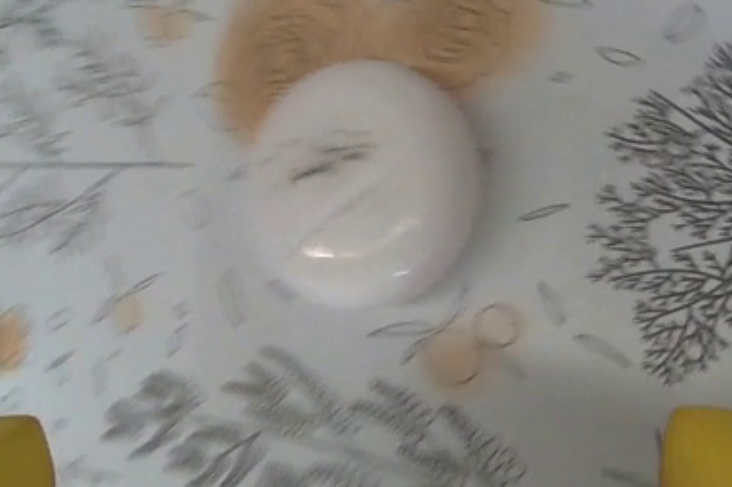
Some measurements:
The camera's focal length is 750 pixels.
The white pebble-shaped charging case @ (366,181) is located 5.5cm from the end effector's fingertips.
